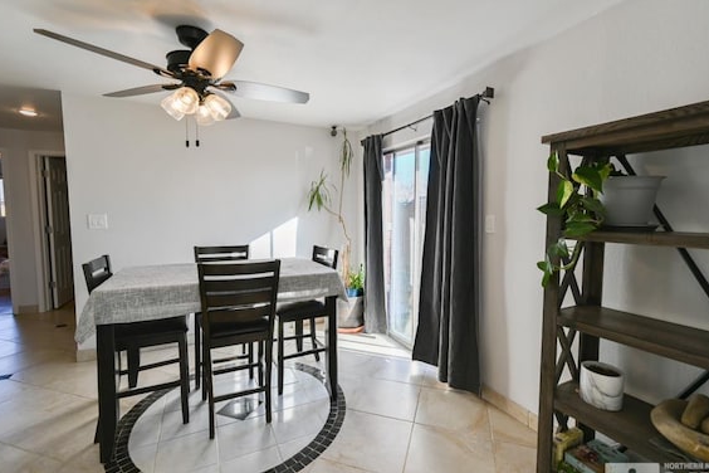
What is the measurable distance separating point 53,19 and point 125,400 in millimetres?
2354

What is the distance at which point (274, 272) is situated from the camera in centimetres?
199

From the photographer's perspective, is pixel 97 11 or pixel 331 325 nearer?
pixel 97 11

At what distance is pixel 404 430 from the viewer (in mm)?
2080

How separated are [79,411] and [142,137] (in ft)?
7.54

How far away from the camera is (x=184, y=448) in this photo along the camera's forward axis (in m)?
1.90

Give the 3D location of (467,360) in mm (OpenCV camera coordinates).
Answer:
(796, 877, 2409)

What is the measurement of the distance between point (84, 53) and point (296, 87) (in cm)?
136

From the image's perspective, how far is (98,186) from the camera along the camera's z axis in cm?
309

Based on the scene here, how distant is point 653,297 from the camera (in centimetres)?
150

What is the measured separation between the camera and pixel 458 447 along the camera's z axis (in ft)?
6.32

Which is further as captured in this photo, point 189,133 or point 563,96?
point 189,133

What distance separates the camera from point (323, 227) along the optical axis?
407 cm

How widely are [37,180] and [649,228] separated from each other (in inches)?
241

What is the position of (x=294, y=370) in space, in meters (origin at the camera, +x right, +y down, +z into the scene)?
(-0.50, 1.12, 2.85)

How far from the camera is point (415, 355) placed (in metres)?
2.82

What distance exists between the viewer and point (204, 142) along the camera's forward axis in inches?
136

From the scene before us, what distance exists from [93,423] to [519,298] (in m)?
2.77

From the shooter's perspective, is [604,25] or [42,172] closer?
[604,25]

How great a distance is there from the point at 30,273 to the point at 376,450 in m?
5.09

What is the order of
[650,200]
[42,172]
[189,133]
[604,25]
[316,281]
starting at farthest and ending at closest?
[42,172] > [189,133] > [316,281] > [604,25] > [650,200]

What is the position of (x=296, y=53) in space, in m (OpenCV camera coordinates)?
(-0.37, -1.15, 2.16)

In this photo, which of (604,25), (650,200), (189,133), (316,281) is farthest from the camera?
(189,133)
